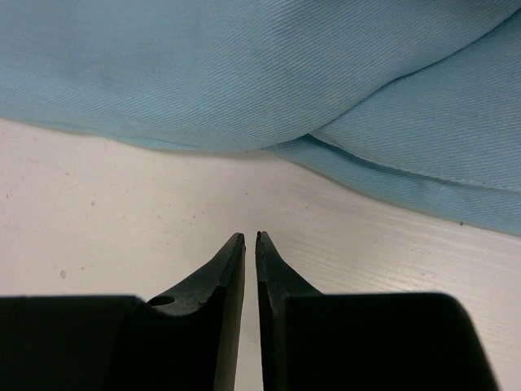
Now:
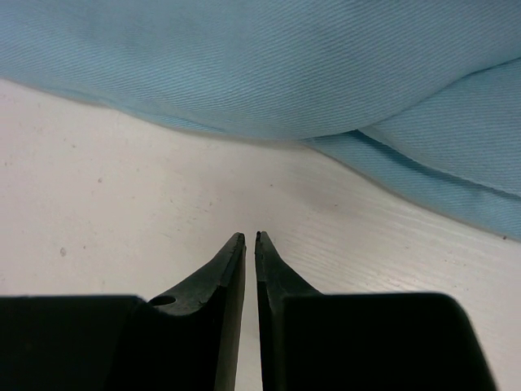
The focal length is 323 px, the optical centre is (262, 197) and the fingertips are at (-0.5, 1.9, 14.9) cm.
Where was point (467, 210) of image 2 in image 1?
[416, 199]
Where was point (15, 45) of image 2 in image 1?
[8, 87]
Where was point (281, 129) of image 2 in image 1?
[241, 140]
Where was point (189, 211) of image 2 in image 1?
[175, 225]
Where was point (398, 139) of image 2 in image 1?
[342, 140]
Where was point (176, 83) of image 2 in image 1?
[146, 108]
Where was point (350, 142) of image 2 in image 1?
[307, 147]
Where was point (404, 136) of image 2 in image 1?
[346, 137]
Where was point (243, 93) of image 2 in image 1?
[203, 111]
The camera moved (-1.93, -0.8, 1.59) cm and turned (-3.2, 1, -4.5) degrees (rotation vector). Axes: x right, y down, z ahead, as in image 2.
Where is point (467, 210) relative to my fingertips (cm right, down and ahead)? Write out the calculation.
Match in image 1: (416, 199)
Lens distortion: small
With the camera's turn undone = (416, 199) rotated by (3.2, -1, 4.5) degrees = (409, 193)
Disparity in x = 409 - 467 = -58 px
Pixels from centre = 409 - 262 = 147 px
Depth = (focal length * move right - pixels from centre * move ahead) / disparity = (323 * (-1.93) - 147 * 1.59) / (-58) = (-623.39 - 233.73) / (-58) = -857.12 / (-58) = 14.8 cm
Right of the camera = (x - centre x) * depth / focal length = (467 - 262) * 14.8 / 323 = 9.4 cm
Down from the camera = (y - centre y) * depth / focal length = (210 - 197) * 14.8 / 323 = 0.6 cm
From the fingertips = (right, down, depth) - fingertips = (9.4, 0.6, 14.8) - (-0.5, 1.9, 14.9) = (9.9, -1.3, -0.1) cm
If I closed now, would that point be between the fingertips? no
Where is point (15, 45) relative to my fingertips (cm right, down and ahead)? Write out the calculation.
Match in image 1: (8, 87)
Lens distortion: small
With the camera's turn undone = (8, 87) rotated by (3.2, -1, 4.5) degrees = (3, 44)
Disparity in x = 3 - 15 = -12 px
Pixels from centre = 3 - 262 = -259 px
Depth = (focal length * move right - pixels from centre * move ahead) / disparity = (323 * (-1.93) - (-259) * 1.59) / (-12) = (-623.39 - (-411.81)) / (-12) = -211.58 / (-12) = 17.6 cm
Right of the camera: about -13.6 cm
Down from the camera: about -8.4 cm
From the fingertips = (right, down, depth) - fingertips = (-13.6, -8.4, 17.6) - (-0.5, 1.9, 14.9) = (-13.1, -10.3, 2.7) cm
If I closed now, would that point be between the fingertips? no
